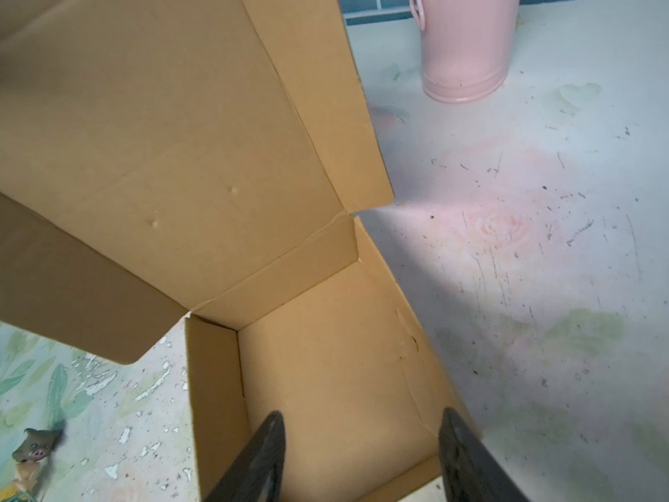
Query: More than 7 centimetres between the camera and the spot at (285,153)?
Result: Yep
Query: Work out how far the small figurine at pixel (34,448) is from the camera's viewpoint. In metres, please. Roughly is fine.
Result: ~0.27 metres
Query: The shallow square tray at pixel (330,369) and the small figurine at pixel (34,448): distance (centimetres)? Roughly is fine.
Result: ~28 centimetres
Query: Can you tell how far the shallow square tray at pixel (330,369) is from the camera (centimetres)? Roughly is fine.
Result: ~22 centimetres
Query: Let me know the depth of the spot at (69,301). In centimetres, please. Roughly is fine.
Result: ~17 centimetres
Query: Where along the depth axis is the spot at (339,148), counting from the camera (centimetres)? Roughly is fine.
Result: ~17 centimetres
